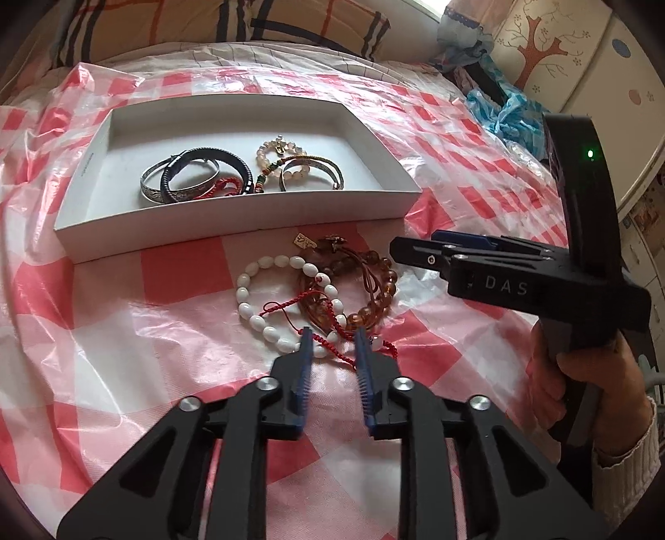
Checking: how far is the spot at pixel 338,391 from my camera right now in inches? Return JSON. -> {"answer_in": 5.0}
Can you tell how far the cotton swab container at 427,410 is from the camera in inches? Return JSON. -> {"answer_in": null}
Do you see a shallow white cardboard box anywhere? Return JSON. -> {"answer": true}
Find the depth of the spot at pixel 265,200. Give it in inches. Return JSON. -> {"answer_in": 6.0}
